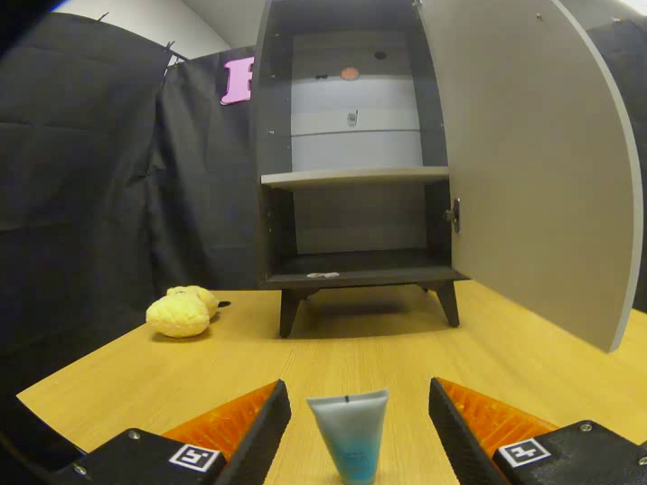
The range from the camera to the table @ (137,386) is 32.7 centimetres.
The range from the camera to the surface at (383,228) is 72.7 centimetres.
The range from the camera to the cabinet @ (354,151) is 75.0 centimetres.
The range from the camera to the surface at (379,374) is 38.4 centimetres.
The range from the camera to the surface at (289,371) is 41.0 centimetres.
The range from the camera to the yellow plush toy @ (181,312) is 50.9 centimetres.
